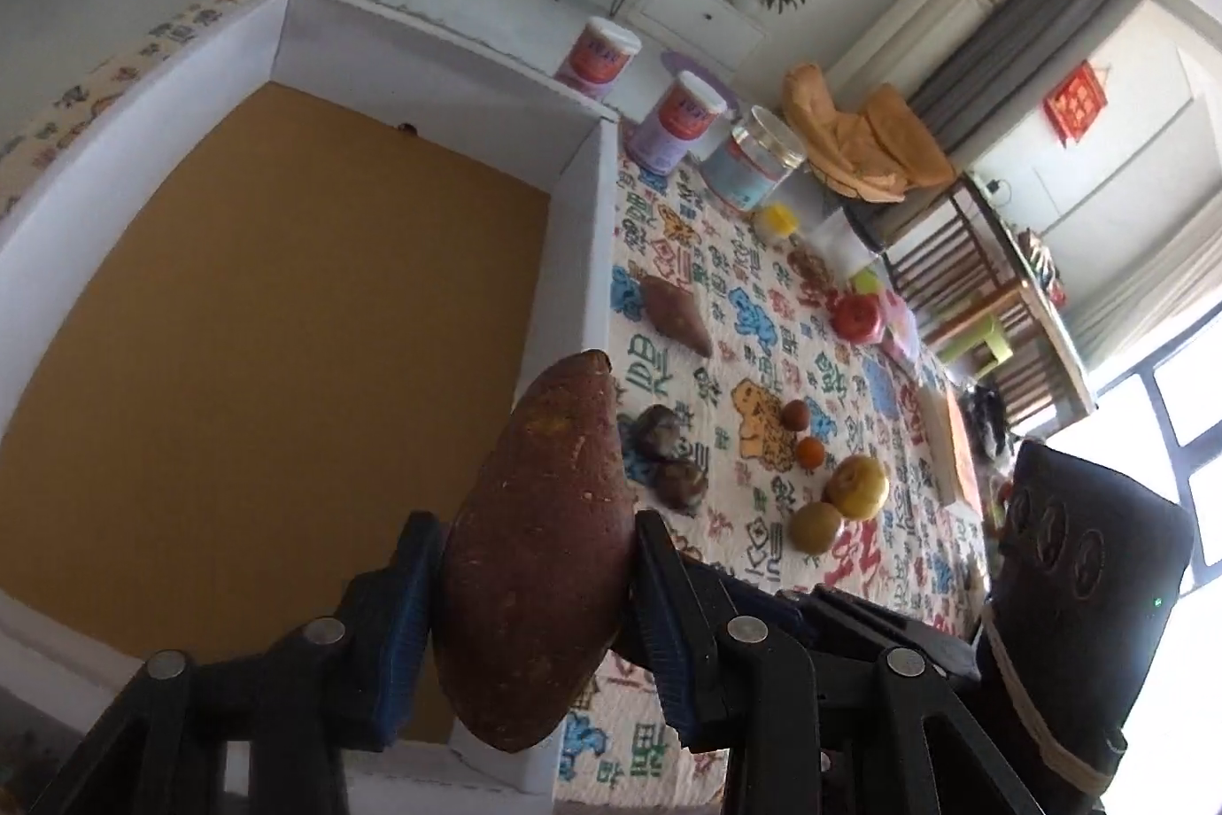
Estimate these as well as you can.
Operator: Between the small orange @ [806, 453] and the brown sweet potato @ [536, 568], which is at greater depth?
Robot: the small orange
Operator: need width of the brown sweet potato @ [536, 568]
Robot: 1.4 inches
